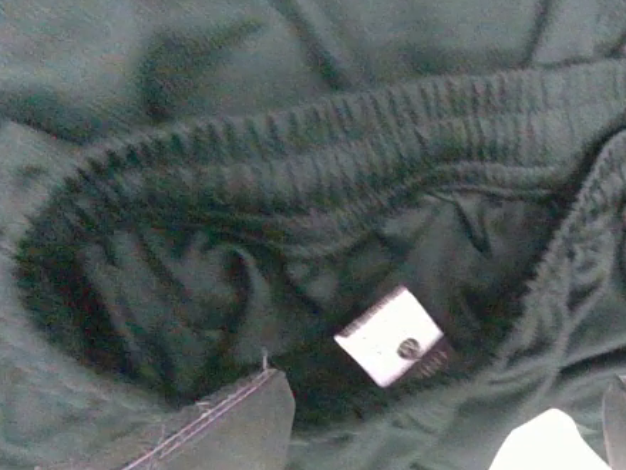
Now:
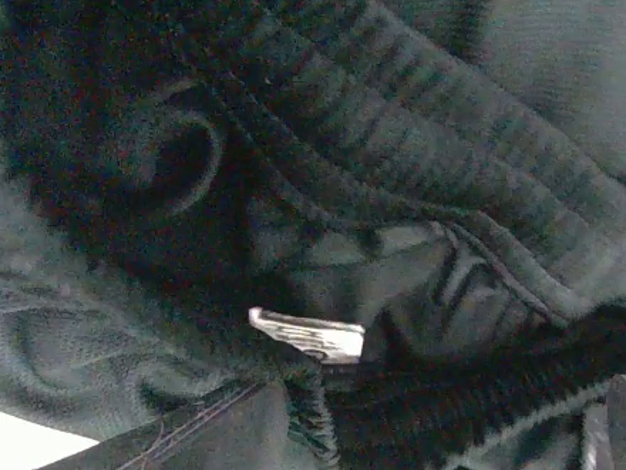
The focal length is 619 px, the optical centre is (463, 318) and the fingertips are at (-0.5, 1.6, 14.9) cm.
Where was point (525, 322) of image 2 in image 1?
[547, 212]
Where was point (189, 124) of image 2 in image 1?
[222, 254]
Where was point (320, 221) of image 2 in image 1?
[330, 253]
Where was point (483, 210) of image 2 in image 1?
[436, 164]
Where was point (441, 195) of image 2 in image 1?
[388, 181]
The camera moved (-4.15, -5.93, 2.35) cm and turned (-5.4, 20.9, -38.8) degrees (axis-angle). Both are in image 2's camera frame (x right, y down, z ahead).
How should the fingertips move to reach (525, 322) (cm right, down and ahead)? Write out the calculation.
Same point in image 1: (547, 212)
Lens distortion: small
With the camera's turn undone = (547, 212) rotated by (5.4, -20.9, 38.8) degrees = (404, 158)
Parallax in y = 158 - 322 = -164 px
Pixels from centre = 158 - 318 = -160 px
Depth = (focal length * move down - pixels from centre * move ahead) / parallax = (619 * (-5.93) - (-160) * 2.35) / (-164) = (-3670.67 - (-376)) / (-164) = -3294.67 / (-164) = 20.1 cm
Right of the camera = (x - centre x) * depth / focal length = (525 - 463) * 20.1 / 619 = 2.0 cm
Down from the camera = (y - centre y) * depth / focal length = (322 - 318) * 20.1 / 619 = 0.1 cm
Offset = (right, down, depth) - fingertips = (2.0, 0.1, 20.1) - (-0.5, 1.6, 14.9) = (2.5, -1.5, 5.2) cm
Would the fingertips close on that exact spot? no
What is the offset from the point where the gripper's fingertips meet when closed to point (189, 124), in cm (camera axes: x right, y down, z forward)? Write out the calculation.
Same point in image 1: (222, 254)
Lens distortion: small
With the camera's turn undone = (222, 254) rotated by (5.4, -20.9, 38.8) degrees = (63, -82)
Parallax in y = -82 - 124 = -206 px
Pixels from centre = -82 - 318 = -400 px
Depth = (focal length * move down - pixels from centre * move ahead) / parallax = (619 * (-5.93) - (-400) * 2.35) / (-206) = (-3670.67 - (-940)) / (-206) = -2730.67 / (-206) = 13.3 cm
Right of the camera = (x - centre x) * depth / focal length = (189 - 463) * 13.3 / 619 = -5.9 cm
Down from the camera = (y - centre y) * depth / focal length = (124 - 318) * 13.3 / 619 = -4.2 cm
Offset = (right, down, depth) - fingertips = (-5.9, -4.2, 13.3) - (-0.5, 1.6, 14.9) = (-5.4, -5.8, -1.6) cm
Would the fingertips close on that exact spot? no
